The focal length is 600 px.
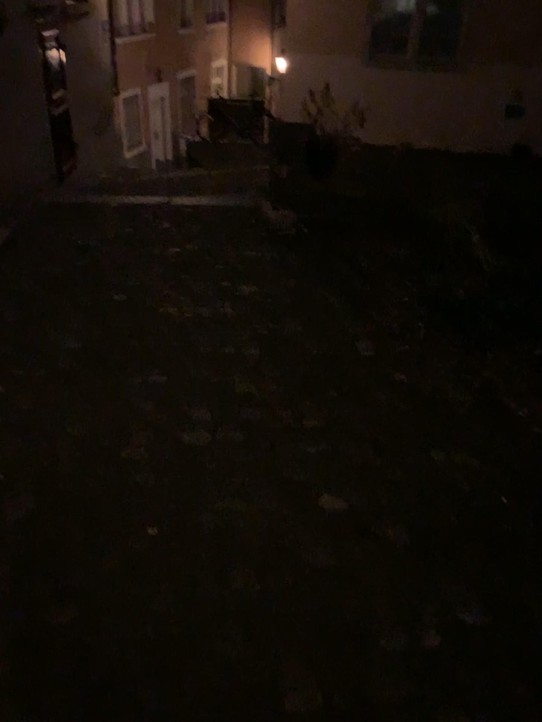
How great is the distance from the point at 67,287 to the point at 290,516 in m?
2.26

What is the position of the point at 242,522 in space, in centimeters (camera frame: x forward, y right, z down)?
(181, -8, 51)

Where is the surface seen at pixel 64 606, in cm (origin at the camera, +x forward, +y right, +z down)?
(149, -51, 63)

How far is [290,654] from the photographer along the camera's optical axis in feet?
4.61

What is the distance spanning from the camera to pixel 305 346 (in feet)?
9.65

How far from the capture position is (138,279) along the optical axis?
12.1 feet

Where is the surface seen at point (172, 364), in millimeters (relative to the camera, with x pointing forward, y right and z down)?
(2697, -440, 48)

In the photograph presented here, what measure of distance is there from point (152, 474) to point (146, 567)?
41 centimetres

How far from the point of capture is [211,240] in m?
4.57

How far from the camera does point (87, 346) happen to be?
280 cm

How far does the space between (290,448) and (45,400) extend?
0.99m

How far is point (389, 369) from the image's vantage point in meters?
2.78

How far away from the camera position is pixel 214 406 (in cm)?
239

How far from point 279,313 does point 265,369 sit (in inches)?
26.6

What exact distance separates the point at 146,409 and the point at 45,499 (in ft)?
1.95

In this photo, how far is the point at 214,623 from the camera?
1472mm

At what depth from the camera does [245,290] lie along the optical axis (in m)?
3.59

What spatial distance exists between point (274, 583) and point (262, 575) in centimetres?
4
